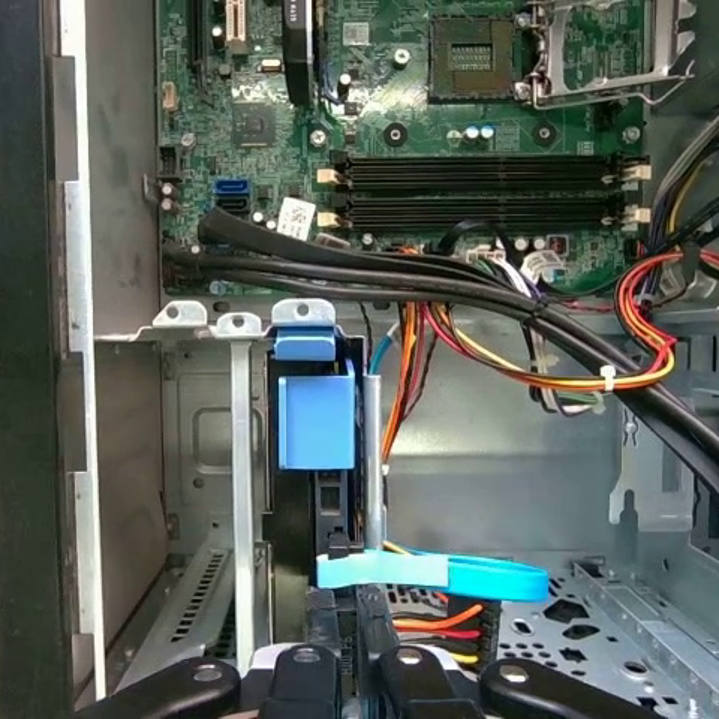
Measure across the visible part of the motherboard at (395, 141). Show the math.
Actual size ≈ 24.4 cm
Endpoints: (159, 136), (641, 148)
Apparent size = √((641 − 159)² + (148 − 136)²) = 482 px
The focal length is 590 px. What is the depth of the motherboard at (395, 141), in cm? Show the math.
Distance from the camera = focal length × actual size ÷ apparent size = 590 × 24.4 ÷ 482 = 29.9 cm
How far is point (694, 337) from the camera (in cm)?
26.2
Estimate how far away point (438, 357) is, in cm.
32.2
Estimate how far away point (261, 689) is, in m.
0.104
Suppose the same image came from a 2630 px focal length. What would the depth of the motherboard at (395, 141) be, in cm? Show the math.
Distance from the camera = focal length × actual size ÷ apparent size = 2630 × 24.4 ÷ 482 = 133.1 cm
